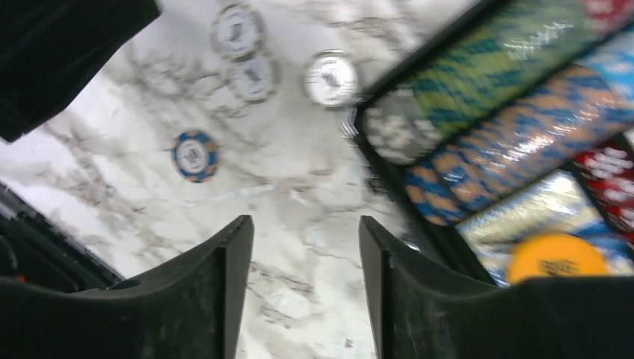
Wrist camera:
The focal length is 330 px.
The arm's lateral step to align the jaws with the orange button @ x=556, y=258 is 134 mm to the right.
